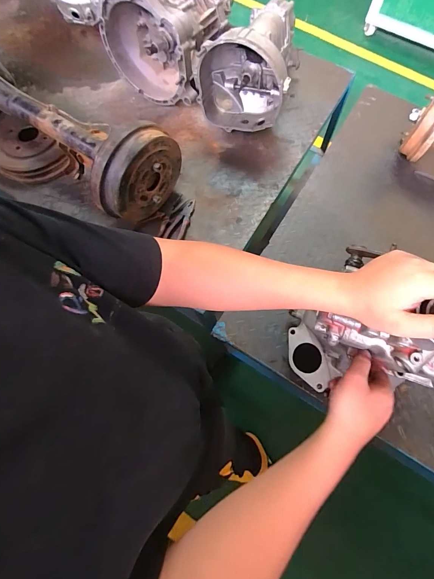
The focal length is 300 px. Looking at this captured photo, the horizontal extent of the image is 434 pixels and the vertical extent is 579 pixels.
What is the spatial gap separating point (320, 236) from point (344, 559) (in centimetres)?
146.1

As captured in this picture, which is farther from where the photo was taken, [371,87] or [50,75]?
[50,75]

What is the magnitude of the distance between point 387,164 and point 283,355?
2.471 ft

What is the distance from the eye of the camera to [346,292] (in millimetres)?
323

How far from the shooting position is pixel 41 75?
114.6cm

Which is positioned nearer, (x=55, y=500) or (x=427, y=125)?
(x=55, y=500)

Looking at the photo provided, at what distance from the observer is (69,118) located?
82.8 centimetres

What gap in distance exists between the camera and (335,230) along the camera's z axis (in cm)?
91.2

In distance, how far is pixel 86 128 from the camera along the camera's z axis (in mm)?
833

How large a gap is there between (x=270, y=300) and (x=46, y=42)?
151.2 centimetres

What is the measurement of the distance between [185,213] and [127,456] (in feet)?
2.375

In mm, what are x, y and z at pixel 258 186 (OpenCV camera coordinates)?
(143, -343, 922)

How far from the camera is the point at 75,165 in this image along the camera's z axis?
0.956m

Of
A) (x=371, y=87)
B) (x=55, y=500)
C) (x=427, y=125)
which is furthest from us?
(x=371, y=87)

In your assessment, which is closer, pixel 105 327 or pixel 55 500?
pixel 55 500

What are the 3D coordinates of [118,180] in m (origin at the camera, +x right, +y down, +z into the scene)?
(-0.223, -0.262, 0.696)

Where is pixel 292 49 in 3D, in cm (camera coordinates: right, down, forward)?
(28.6, -90.0, 96.5)

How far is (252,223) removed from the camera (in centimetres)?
88.4

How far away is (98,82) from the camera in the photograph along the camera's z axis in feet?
3.624

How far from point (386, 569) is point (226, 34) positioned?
211.9cm

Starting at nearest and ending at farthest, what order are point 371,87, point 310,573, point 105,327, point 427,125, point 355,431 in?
point 105,327 → point 355,431 → point 427,125 → point 371,87 → point 310,573

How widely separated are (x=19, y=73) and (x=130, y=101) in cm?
43.3

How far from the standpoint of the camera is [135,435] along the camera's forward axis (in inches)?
11.77
